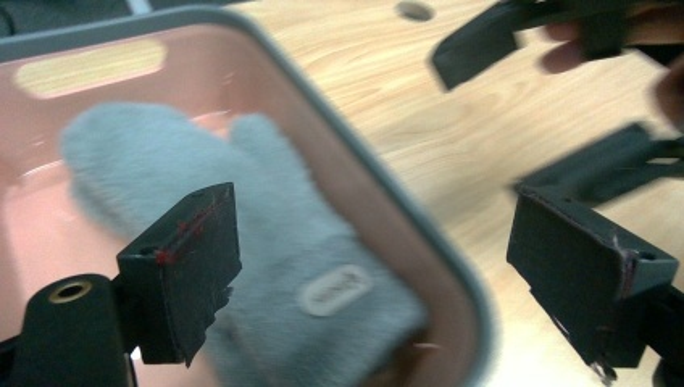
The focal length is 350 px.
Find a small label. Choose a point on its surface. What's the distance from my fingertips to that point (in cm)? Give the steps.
Where the fingertips would meet: pixel (372, 217), depth ≈ 11.4 cm
Small label: pixel (337, 287), depth ≈ 16.0 cm
Ahead = object depth - fingertip depth = 16.0 - 11.4 = 4.6 cm
Right of the fingertips ≈ -1.2 cm
Down from the fingertips ≈ 3.6 cm
Distance = √(ahead² + right² + down²) = √(4.6² + (-1.2)² + 3.6²) = 6.0 cm
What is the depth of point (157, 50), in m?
0.332
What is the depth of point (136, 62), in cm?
31.9
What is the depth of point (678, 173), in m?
0.102
